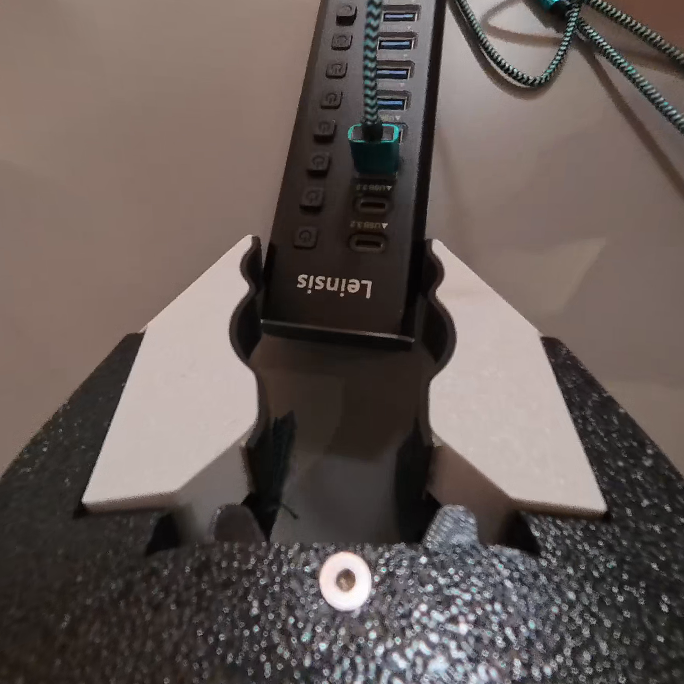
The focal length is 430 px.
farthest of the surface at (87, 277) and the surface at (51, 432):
The surface at (87, 277).
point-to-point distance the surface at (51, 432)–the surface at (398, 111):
5.3 in.
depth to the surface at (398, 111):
5.5 in.
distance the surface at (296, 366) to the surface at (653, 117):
6.4 in.
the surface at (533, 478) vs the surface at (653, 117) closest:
The surface at (533, 478).
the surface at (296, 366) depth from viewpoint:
5.9 in.
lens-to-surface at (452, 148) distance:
6.3 in.
